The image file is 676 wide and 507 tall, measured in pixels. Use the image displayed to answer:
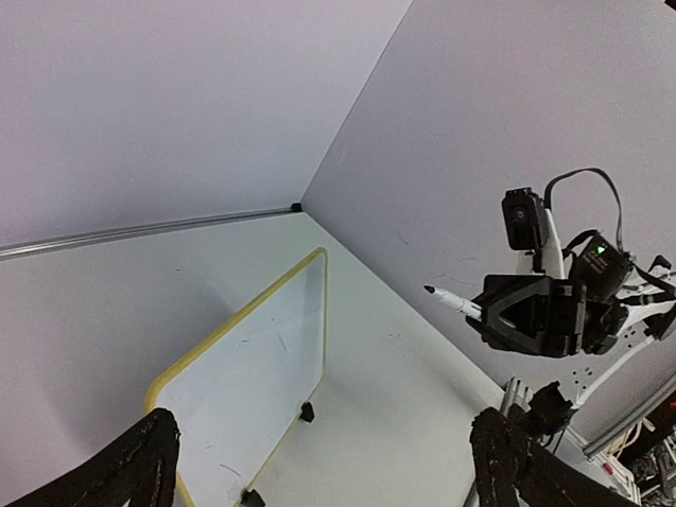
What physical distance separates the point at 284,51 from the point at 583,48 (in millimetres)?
639

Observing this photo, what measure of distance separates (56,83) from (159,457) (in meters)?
0.513

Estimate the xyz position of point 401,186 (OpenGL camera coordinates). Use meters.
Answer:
(0.159, 0.167, -0.881)

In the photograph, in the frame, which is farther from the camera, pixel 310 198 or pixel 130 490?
pixel 310 198

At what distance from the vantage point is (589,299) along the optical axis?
0.300m

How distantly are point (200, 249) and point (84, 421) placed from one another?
0.399 metres

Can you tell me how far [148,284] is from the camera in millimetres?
514

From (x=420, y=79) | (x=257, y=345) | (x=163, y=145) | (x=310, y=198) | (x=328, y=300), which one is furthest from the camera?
(x=310, y=198)

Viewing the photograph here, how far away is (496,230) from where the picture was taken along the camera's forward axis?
30.16 inches

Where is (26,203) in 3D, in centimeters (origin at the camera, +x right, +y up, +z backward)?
(-48.5, 7.6, -41.2)

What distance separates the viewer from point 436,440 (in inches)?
21.48

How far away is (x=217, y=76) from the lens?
0.557 meters

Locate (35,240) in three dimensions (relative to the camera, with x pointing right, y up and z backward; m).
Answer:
(-0.508, 0.020, -0.460)

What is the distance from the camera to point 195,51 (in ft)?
1.603

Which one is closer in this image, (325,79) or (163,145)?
(163,145)

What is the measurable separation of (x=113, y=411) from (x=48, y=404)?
79 millimetres

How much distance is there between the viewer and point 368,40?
769mm

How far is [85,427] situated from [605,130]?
3.261ft

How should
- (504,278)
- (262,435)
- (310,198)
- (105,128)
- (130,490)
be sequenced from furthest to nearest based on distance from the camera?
(310,198) > (105,128) > (262,435) > (504,278) > (130,490)

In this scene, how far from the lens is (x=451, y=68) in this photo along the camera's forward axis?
751 mm

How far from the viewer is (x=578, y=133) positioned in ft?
2.039

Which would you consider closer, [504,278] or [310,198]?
[504,278]

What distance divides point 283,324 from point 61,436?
285 mm
